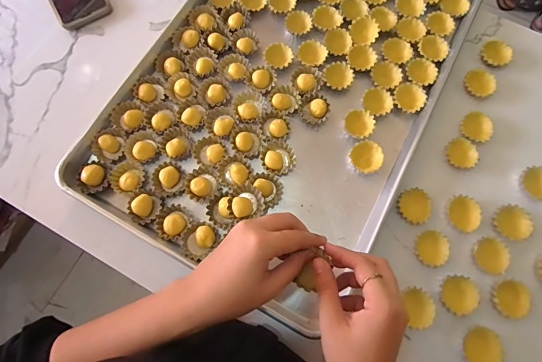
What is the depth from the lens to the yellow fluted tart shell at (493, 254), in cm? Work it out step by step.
Opposite edges: (491, 237), (491, 275)
Real size across the view ≈ 4.7 cm
Apparent size = 275 - 237 = 38 px
Focal length ≈ 340 px
Distance from the camera = focal length * real size / apparent size = 340 * 4.7 / 38 = 42.1 cm
